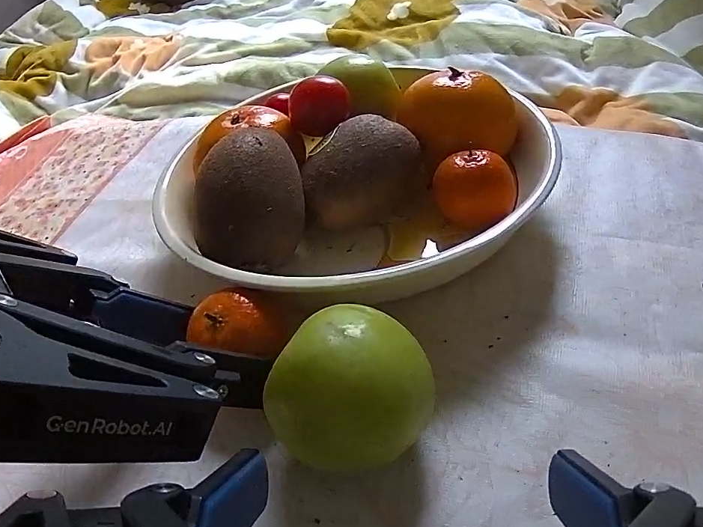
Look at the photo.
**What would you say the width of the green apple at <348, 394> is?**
0.048 meters.

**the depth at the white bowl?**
0.259 meters.

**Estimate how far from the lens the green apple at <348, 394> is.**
0.156 meters.

